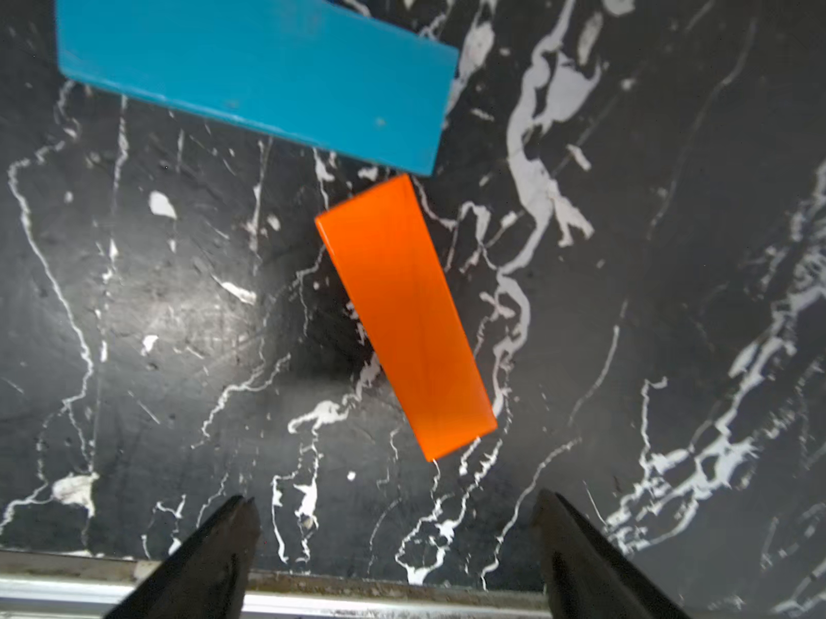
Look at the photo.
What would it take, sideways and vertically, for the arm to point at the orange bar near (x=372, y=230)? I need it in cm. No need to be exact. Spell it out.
Left: one centimetre, then up: six centimetres.

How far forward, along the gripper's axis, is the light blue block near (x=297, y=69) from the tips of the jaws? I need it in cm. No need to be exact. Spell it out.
Four centimetres.

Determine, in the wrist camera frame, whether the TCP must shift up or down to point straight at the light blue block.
Up.

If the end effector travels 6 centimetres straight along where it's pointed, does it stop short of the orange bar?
No.

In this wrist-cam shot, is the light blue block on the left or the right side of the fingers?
Left.

